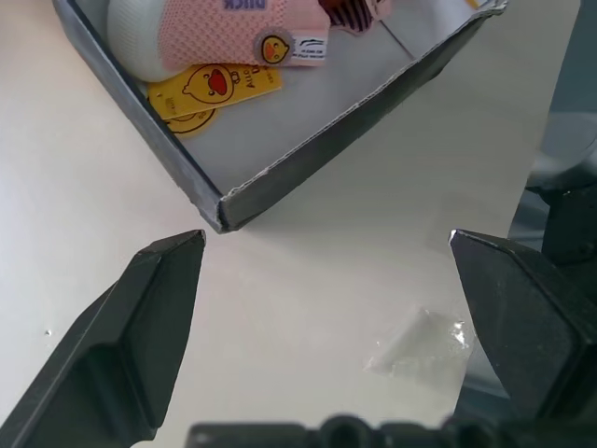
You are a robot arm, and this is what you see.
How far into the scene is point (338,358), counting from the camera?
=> Roughly 215 millimetres
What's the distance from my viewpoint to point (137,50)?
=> Roughly 191 millimetres
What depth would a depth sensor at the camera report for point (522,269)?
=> Roughly 76 millimetres
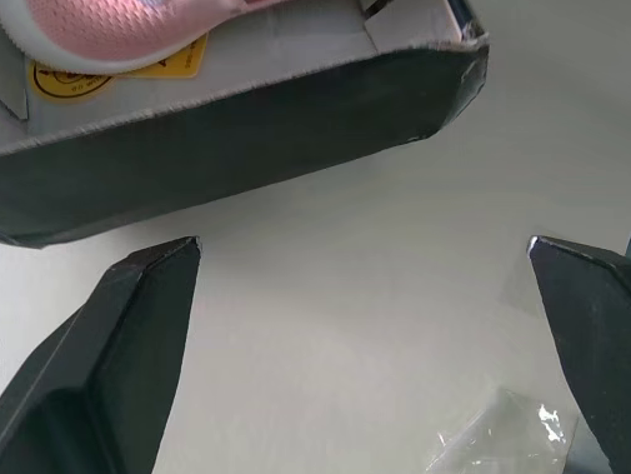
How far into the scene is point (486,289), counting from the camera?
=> Roughly 229 millimetres
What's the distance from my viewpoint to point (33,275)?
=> Roughly 211 millimetres
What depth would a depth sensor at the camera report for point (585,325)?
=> Roughly 84 millimetres
